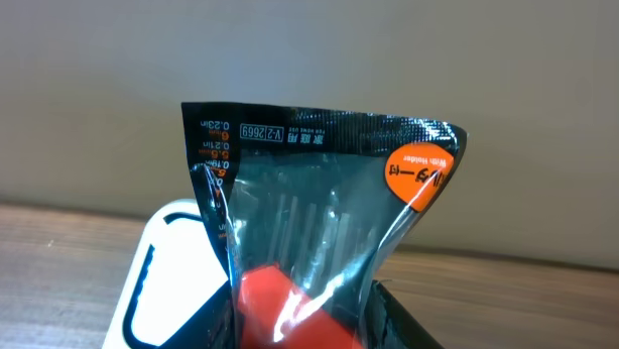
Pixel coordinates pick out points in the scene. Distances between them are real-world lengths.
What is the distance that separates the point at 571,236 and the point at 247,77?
298 millimetres

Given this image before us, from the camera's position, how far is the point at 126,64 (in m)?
0.19

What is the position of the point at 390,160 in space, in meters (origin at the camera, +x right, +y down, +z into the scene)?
(0.019, -0.003, 0.079)

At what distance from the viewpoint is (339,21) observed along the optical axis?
0.16 meters

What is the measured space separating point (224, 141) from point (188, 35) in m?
0.12

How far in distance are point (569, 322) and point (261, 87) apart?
315mm

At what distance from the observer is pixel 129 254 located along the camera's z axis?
28.4cm

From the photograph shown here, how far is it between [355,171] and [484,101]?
146mm

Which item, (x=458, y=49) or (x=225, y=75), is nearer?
(x=458, y=49)

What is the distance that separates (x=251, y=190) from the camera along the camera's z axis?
0.08 m

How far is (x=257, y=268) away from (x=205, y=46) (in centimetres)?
14.5

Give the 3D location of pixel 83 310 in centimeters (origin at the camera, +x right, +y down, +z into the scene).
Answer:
(-17.9, 10.7, 25.3)

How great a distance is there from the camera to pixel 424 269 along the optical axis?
297mm

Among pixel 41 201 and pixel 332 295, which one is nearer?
pixel 332 295

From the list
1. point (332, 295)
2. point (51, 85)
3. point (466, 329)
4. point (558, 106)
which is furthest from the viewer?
point (466, 329)

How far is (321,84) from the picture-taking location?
0.19m

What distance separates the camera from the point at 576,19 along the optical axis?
15.0 cm

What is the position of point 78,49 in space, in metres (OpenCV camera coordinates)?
(-0.135, -0.073, 0.187)

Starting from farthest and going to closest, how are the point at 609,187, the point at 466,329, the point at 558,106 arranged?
the point at 466,329
the point at 609,187
the point at 558,106

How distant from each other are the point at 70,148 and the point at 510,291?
0.39 meters

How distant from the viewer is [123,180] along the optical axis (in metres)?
0.28

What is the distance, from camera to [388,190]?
0.257 ft

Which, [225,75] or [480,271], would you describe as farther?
[480,271]
